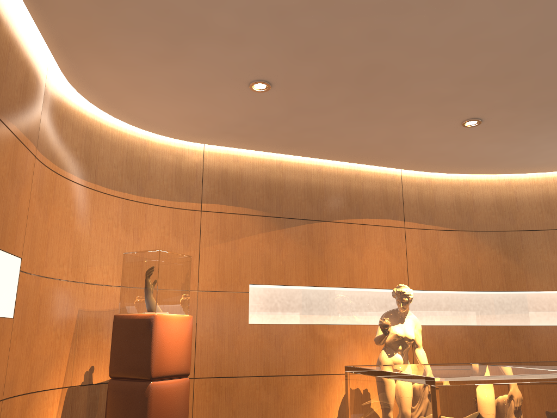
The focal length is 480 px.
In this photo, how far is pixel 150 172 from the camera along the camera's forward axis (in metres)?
4.88

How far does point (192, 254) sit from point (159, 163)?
101cm

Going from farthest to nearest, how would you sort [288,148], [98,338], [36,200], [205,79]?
1. [288,148]
2. [98,338]
3. [205,79]
4. [36,200]

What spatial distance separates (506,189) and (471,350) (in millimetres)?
2083

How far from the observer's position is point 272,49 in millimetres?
3439

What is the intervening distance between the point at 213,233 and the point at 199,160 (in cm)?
80

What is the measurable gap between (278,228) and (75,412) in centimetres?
259

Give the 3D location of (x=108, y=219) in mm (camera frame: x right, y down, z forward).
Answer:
(-1564, 93, 4439)

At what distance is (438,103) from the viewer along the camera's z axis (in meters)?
4.23

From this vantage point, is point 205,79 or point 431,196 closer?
point 205,79

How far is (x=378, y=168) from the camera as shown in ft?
19.5

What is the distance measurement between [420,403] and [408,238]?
4485mm

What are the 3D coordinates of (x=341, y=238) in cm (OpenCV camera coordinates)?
(73, 33, 554)

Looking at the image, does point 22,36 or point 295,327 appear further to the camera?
point 295,327

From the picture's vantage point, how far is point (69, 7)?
3001 mm

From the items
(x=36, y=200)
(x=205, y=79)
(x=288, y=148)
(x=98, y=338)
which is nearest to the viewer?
(x=36, y=200)

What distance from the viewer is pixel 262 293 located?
5084mm

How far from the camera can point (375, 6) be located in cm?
298

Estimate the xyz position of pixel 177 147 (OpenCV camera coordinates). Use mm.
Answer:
(-1077, -655, 5120)

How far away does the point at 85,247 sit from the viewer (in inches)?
164

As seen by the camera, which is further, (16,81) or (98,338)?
(98,338)

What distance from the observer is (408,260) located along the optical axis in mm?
5770

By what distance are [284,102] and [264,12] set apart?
1231 mm
